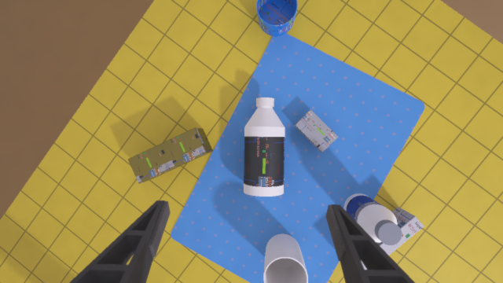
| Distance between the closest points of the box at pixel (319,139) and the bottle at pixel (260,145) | 19mm |
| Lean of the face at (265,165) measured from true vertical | 85° |
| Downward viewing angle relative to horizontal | 86° |
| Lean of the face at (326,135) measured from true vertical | 90° |
